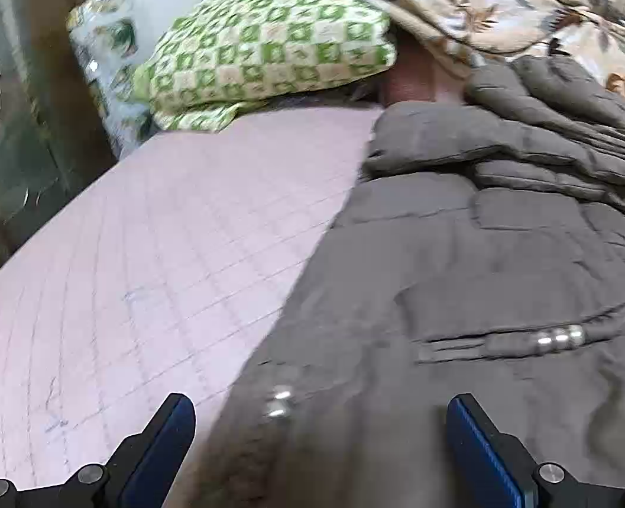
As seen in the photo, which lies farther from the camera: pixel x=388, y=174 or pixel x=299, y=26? pixel x=299, y=26
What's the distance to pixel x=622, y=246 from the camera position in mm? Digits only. 185
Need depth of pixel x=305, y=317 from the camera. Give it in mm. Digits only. 179
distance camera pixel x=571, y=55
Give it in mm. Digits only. 457
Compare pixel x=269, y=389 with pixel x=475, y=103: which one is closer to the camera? pixel x=269, y=389
